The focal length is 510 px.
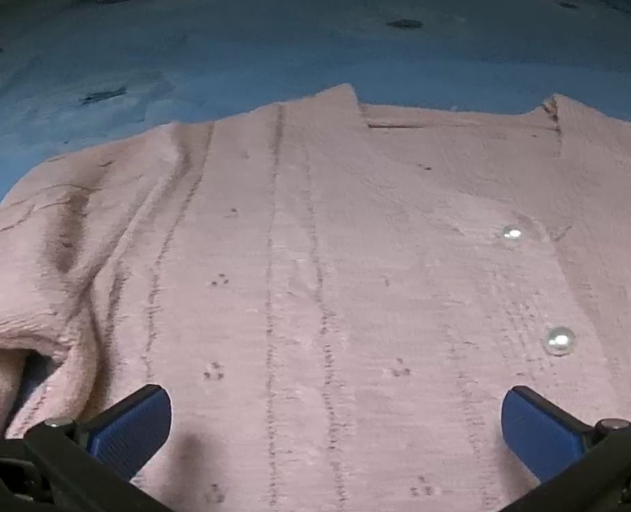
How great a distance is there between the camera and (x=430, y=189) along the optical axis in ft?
0.908

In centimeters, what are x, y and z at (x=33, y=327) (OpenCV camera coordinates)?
(-10.6, 2.6, 16.9)

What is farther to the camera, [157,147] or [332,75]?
[332,75]

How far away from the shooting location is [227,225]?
258 mm

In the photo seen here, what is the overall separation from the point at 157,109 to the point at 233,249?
0.637 ft

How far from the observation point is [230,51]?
0.488m

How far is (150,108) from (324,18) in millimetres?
301

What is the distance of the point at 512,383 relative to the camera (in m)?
0.180

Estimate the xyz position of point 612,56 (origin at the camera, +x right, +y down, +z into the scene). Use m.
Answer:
(0.348, -0.241, 0.500)

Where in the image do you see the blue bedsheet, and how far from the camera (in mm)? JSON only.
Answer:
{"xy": [63, 68], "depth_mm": 492}

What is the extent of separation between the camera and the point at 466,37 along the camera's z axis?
53.8cm

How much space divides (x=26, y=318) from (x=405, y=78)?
35.2cm

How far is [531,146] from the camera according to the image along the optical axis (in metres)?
0.316

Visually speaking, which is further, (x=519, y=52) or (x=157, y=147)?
(x=519, y=52)

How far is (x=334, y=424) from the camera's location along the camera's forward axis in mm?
173

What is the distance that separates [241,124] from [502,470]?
26.7cm

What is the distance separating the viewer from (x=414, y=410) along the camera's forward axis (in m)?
0.175

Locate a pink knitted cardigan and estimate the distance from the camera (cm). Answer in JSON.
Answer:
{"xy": [338, 266], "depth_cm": 23.3}

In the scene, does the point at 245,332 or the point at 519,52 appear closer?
the point at 245,332
